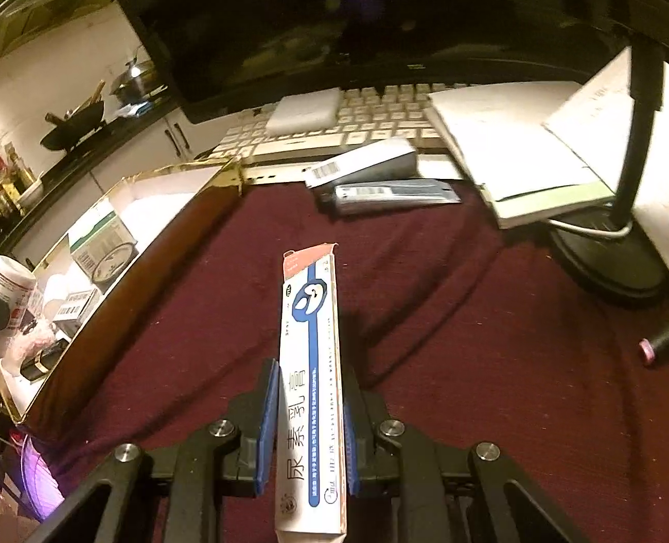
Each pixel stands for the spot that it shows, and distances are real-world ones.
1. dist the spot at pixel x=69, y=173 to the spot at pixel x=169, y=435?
106.4 centimetres.
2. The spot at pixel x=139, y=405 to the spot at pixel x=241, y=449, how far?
13.9 centimetres.
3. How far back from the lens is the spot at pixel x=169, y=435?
14.2 centimetres.
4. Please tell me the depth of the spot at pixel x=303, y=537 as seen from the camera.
7.0 centimetres.
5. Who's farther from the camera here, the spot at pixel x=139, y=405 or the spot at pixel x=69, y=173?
The spot at pixel x=69, y=173.
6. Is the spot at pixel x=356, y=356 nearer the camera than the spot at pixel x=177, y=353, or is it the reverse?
The spot at pixel x=356, y=356.
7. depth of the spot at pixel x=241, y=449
7.0 centimetres.
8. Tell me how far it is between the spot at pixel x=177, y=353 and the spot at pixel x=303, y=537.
15.1 centimetres.
